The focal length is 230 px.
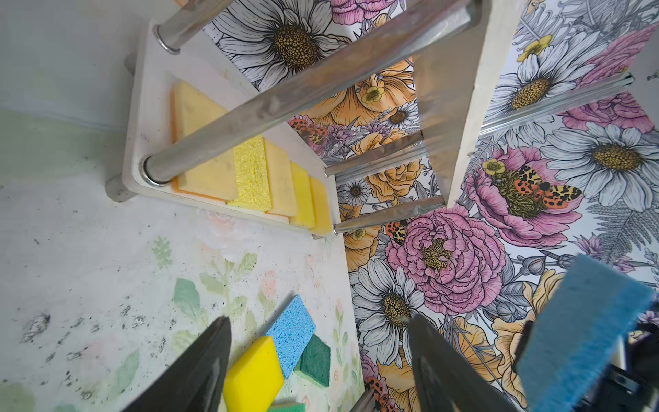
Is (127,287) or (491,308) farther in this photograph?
(491,308)

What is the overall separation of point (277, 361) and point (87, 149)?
349 mm

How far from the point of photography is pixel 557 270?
0.653 m

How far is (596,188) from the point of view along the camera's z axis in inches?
26.27

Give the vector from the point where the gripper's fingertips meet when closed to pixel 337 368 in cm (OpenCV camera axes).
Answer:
(3.7, 34.7, 48.5)

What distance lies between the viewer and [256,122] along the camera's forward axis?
6.55 inches

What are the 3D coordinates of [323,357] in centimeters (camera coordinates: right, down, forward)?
(0.2, 31.9, 49.8)

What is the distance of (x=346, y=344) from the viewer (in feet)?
2.165

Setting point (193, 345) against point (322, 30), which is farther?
point (322, 30)

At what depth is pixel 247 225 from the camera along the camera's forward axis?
411 mm

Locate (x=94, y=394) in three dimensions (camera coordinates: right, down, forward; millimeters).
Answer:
(-190, 152, 192)

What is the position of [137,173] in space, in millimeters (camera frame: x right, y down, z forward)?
(-164, -22, 205)

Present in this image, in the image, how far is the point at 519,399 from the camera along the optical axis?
0.614 meters

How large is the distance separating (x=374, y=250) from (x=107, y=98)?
82.5 centimetres

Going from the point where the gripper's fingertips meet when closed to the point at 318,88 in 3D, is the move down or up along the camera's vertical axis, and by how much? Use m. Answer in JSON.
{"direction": "up", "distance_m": 0.117}

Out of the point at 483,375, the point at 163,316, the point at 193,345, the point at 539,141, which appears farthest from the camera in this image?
the point at 539,141

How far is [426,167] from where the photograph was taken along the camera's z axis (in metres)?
0.905

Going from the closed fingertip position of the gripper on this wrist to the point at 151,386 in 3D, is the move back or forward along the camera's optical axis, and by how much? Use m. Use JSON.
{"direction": "back", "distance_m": 0.036}

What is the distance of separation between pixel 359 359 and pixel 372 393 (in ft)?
0.403

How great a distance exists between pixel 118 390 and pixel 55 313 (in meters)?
0.084

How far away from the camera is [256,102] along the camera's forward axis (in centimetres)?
16.4

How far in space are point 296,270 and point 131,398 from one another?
330mm

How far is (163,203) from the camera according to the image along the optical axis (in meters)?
0.285

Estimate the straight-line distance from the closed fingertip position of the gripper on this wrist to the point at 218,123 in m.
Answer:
0.155

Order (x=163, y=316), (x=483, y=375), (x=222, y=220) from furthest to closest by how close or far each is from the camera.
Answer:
1. (x=483, y=375)
2. (x=222, y=220)
3. (x=163, y=316)

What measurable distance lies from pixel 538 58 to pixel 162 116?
0.888 metres

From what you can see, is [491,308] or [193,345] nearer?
[193,345]
